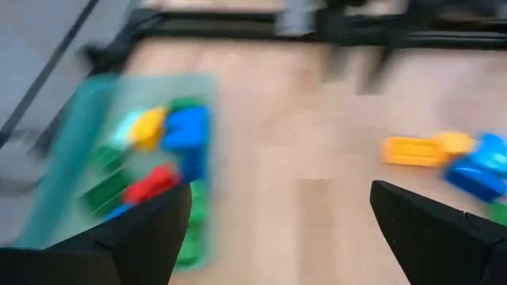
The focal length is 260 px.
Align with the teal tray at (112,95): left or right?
left
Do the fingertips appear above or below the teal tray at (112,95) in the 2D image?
below
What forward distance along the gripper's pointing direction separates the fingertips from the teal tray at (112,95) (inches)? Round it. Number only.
12
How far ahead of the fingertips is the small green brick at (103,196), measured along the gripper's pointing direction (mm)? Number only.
174
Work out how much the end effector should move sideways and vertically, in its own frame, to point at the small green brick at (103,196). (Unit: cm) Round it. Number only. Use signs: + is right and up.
[-20, -11]
